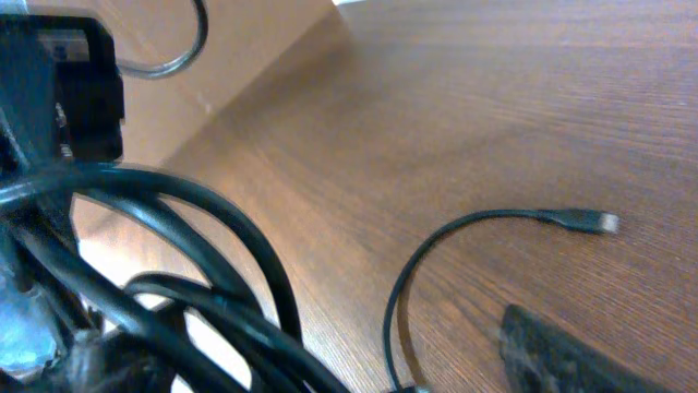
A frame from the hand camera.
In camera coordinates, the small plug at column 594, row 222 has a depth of 222 mm.
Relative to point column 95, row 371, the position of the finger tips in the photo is higher.
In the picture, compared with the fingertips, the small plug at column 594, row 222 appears higher.
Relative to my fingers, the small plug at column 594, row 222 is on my right.
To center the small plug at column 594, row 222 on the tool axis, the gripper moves 157 mm right and 37 mm down.
